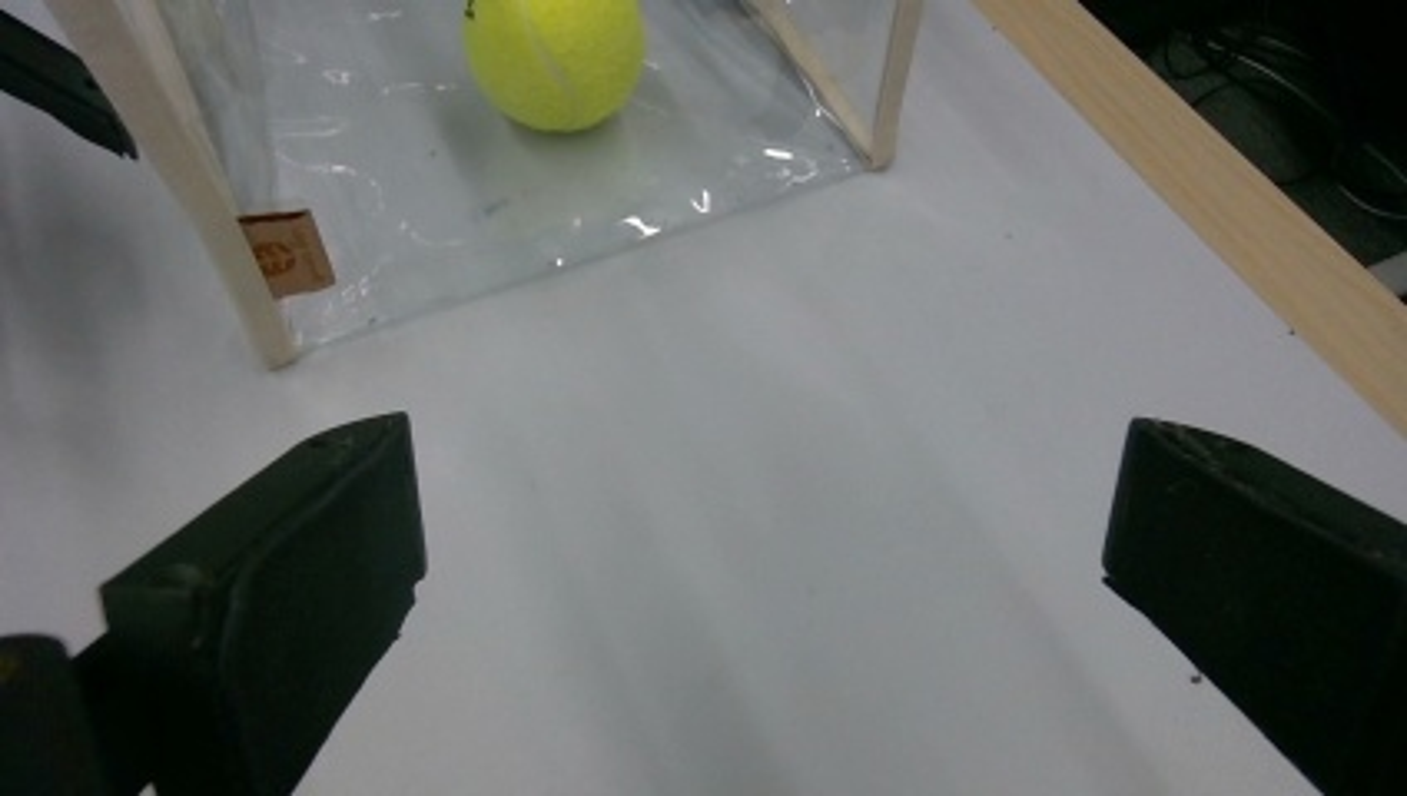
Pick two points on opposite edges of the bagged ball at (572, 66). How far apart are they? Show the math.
Actual size ~ 6.3 cm
Opposite edges: (469, 66), (642, 66)
Size in the image = 642 - 469 = 173 px
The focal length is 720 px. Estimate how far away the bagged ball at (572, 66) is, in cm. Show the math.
Depth = focal length * actual size / size in the image = 720 * 6.3 / 173 = 26.2 cm
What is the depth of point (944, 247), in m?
0.29
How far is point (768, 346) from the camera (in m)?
0.26
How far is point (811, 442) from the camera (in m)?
0.24
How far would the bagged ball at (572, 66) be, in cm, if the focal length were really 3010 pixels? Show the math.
Depth = focal length * actual size / size in the image = 3010 * 6.3 / 173 = 109.6 cm
